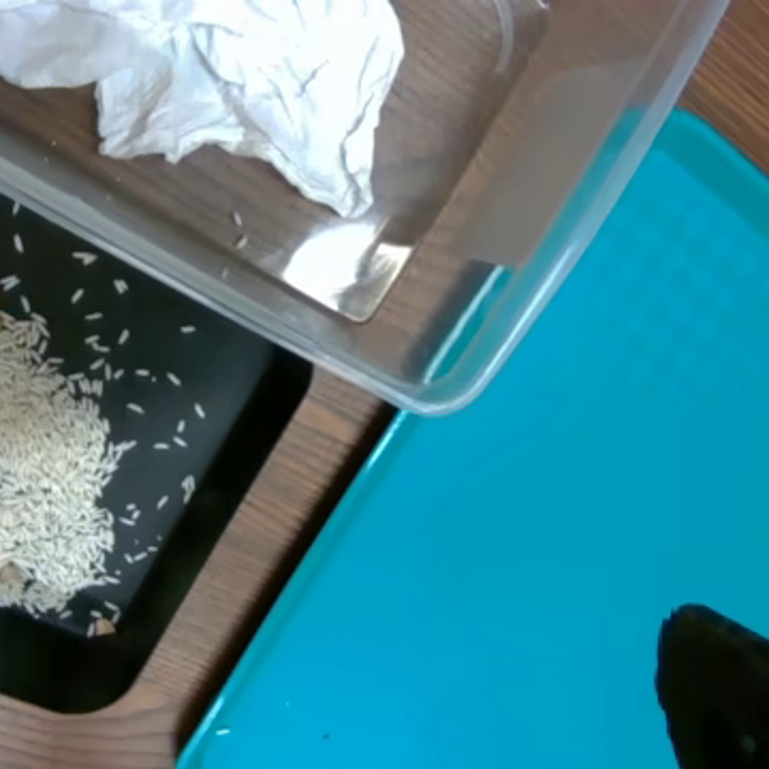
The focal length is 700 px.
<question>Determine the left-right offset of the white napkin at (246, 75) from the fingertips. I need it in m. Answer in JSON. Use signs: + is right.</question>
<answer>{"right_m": -0.032}</answer>
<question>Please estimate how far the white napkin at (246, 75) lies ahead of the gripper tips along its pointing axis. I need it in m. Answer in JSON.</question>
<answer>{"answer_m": 0.216}</answer>
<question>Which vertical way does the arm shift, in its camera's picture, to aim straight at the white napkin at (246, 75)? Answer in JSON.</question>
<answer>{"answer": "up"}</answer>
